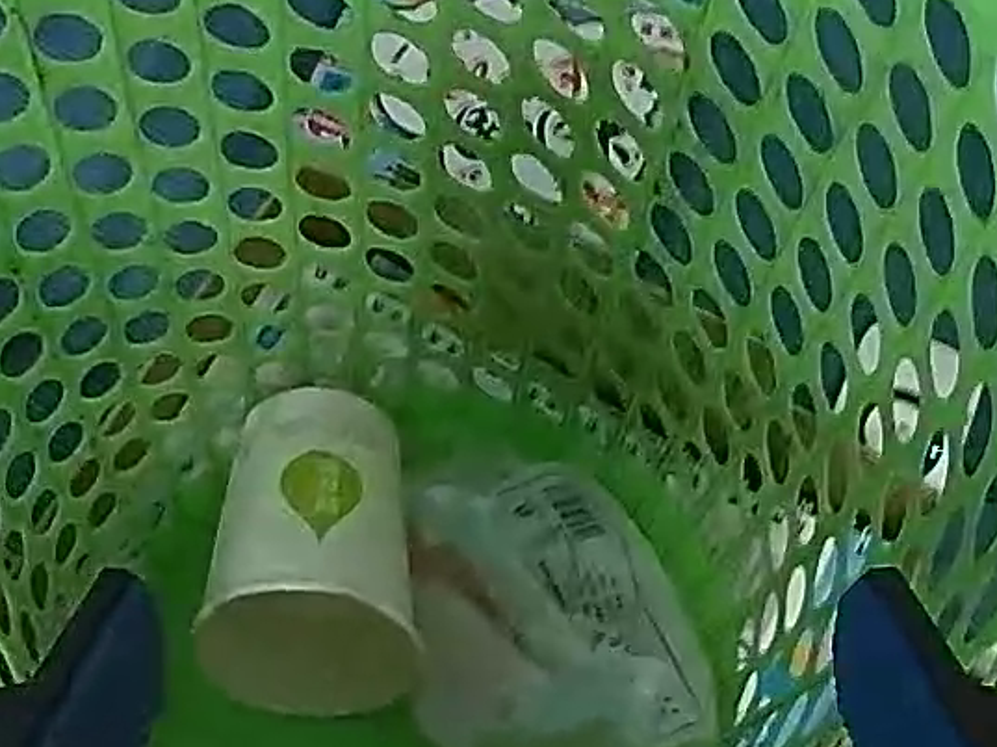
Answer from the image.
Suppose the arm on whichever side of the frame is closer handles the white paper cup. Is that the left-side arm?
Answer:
yes
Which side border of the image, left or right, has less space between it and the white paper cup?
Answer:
left
